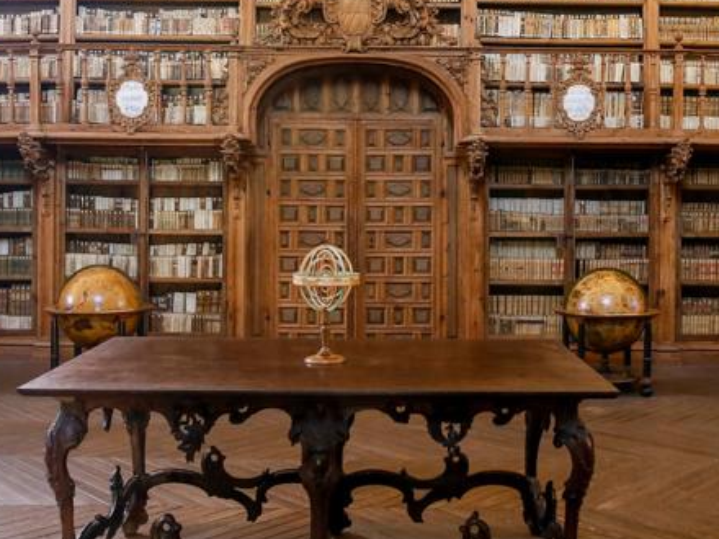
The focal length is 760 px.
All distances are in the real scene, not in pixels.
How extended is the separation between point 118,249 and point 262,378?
496 centimetres

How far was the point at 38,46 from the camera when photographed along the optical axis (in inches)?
251

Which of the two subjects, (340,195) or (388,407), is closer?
(388,407)

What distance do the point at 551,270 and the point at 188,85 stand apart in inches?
142

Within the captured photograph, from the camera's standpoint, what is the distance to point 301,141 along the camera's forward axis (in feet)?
22.9

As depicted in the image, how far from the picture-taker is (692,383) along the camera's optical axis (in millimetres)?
6081

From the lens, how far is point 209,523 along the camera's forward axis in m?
3.00

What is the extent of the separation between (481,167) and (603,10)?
80.5 inches

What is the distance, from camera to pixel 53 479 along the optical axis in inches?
91.1

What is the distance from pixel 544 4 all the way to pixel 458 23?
0.80 metres

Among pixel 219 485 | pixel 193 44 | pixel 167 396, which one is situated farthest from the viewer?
pixel 193 44

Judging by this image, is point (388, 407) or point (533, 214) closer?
point (388, 407)

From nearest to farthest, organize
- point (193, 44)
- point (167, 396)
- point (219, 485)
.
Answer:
point (167, 396)
point (219, 485)
point (193, 44)

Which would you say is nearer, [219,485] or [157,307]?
[219,485]

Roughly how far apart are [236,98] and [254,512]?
14.7ft

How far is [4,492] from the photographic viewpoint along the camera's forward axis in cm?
330

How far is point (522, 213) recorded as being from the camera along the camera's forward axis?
22.7 ft

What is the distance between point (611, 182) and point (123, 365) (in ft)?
18.0

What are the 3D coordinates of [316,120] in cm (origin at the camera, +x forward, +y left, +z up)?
(696, 40, 137)

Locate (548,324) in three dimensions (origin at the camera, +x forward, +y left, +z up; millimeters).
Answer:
(6863, -1673, -485)

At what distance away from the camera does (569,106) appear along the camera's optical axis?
6.48 m

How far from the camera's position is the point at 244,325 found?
6.72 m

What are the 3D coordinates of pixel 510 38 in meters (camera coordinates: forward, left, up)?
(6.98, -1.37, 2.10)
